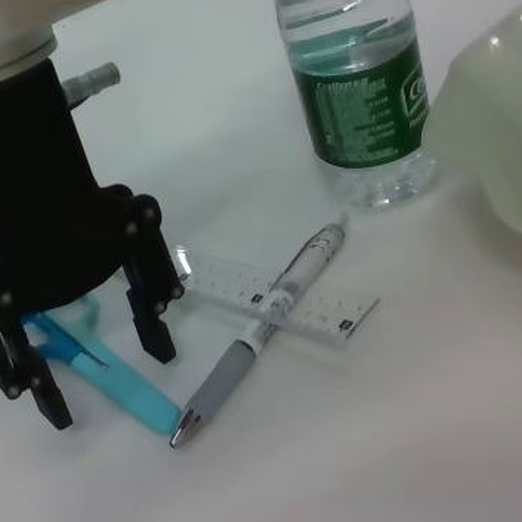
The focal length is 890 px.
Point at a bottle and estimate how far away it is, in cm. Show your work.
Position in the image: (346, 34)
Endpoints: (279, 32), (411, 8)
Size in the image = sqrt((411 - 279)^2 + (32 - 8)^2) = 134 px
Physical size: about 5.9 cm
Distance = focal length * physical size / size in the image = 890 * 5.9 / 134 = 39.2 cm
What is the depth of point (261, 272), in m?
0.429
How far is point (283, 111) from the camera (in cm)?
55.7
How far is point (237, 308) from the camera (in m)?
0.414
